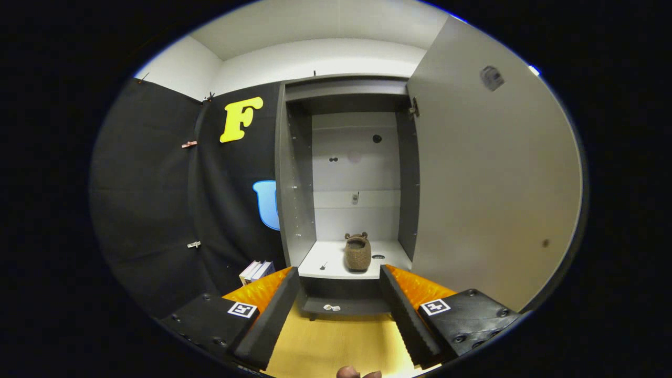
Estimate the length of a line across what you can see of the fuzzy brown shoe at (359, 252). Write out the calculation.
True size ≈ 7.6 cm
Edges: (344, 252), (371, 252)
Size in the image = 371 - 344 = 27 px
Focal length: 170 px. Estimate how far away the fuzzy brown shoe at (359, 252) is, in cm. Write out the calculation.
Distance = focal length * true size / size in the image = 170 * 7.6 / 27 = 47.9 cm
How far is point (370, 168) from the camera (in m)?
0.66
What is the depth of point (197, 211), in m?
0.77
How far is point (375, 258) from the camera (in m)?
0.53
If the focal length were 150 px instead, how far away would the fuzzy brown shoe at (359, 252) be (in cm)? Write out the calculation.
Distance = focal length * true size / size in the image = 150 * 7.6 / 27 = 42.2 cm
